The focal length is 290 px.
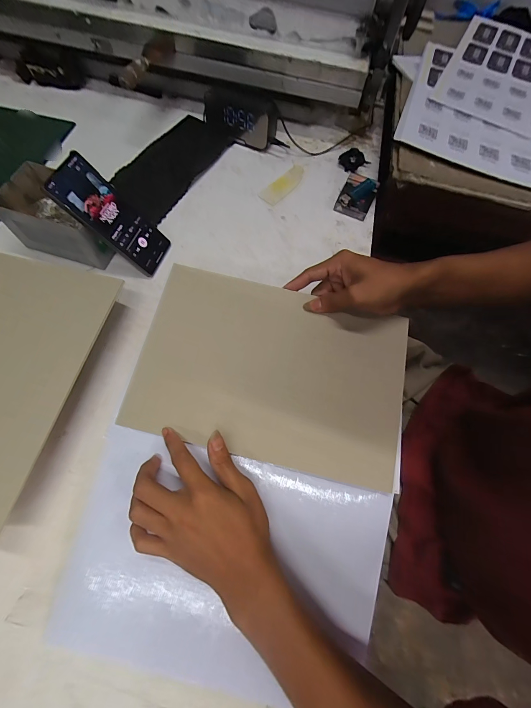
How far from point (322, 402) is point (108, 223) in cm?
38.1

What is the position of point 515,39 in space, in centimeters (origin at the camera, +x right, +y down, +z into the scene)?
(58.0, -73.2, 68.4)

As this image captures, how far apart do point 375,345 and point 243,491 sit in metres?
0.220

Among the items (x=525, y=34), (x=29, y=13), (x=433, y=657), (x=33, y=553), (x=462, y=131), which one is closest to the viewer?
(x=33, y=553)

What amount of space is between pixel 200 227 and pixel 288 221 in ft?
0.520

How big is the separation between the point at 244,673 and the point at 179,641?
0.071 m

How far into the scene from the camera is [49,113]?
634 millimetres

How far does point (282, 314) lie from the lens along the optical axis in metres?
0.361

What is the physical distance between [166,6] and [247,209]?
488mm

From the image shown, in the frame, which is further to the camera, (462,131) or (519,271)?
(462,131)

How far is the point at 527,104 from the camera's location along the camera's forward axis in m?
0.579

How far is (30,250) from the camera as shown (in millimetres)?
475

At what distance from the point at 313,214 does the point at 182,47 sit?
425 millimetres

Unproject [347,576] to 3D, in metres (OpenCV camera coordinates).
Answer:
(0.083, 0.226, 0.300)

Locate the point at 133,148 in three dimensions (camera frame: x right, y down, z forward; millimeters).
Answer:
(-269, -419, 601)

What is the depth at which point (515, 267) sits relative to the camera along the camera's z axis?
340 mm

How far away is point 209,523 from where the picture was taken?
256 millimetres

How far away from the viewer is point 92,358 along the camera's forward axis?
1.337 ft

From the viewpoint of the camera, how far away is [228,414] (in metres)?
0.331

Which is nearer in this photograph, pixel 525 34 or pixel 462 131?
pixel 462 131

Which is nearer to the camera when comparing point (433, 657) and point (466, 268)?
point (466, 268)

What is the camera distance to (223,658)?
292 millimetres

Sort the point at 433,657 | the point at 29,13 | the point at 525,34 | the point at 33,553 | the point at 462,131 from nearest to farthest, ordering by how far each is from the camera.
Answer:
the point at 33,553, the point at 462,131, the point at 29,13, the point at 525,34, the point at 433,657
